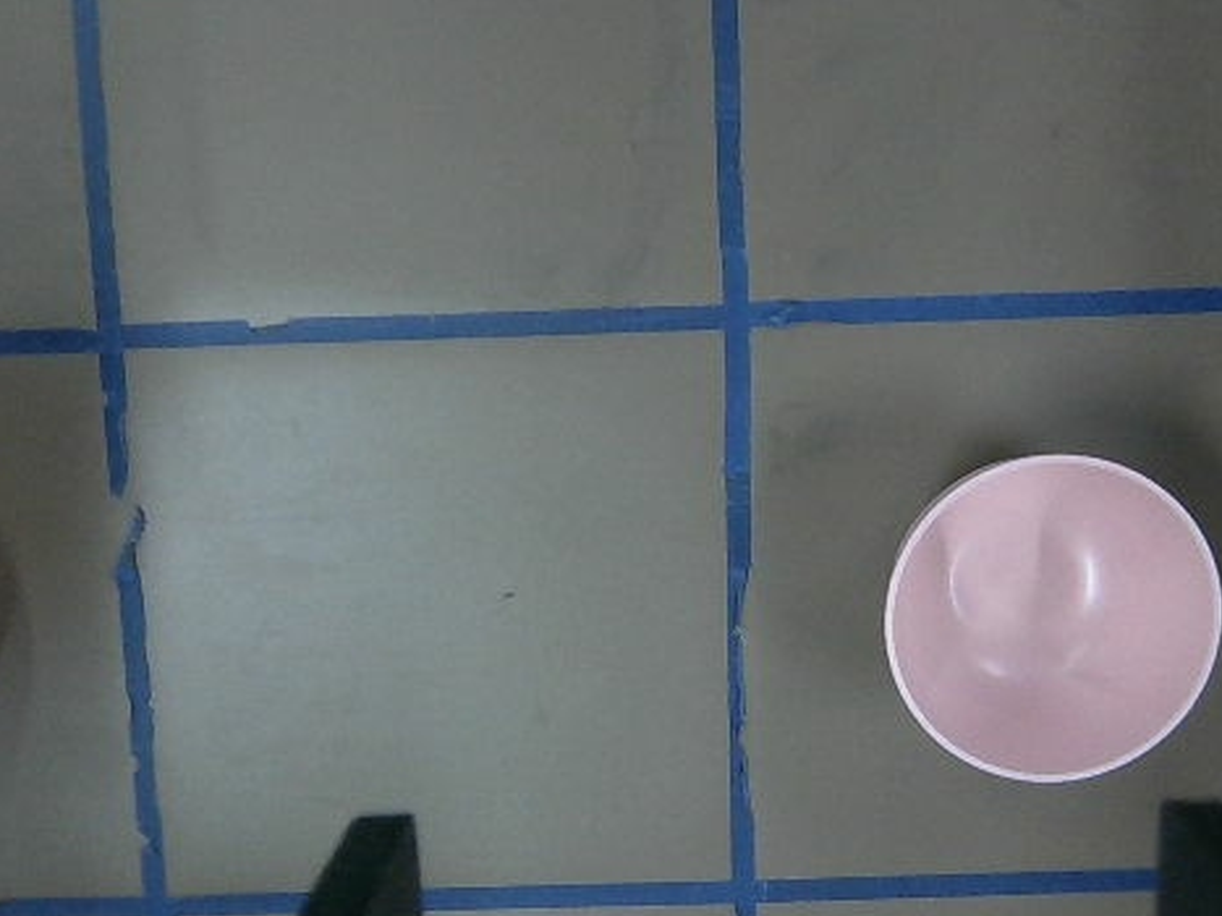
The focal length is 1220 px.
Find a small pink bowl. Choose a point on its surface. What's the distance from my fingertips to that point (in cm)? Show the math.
Where the fingertips would meet: at (781, 836), depth ~ 16.0 cm
Small pink bowl: at (1055, 590), depth ~ 48.4 cm
Forward = object depth - fingertip depth = 48.4 - 16.0 = 32.4 cm
Right of the fingertips ~ 13.4 cm
Down from the fingertips ~ 1.8 cm
Straight-line distance = sqrt(forward**2 + right**2 + down**2) = sqrt(32.4**2 + 13.4**2 + 1.8**2) = 35.1 cm
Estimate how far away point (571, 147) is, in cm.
46.5
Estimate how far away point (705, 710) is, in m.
0.496
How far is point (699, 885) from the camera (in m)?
0.506
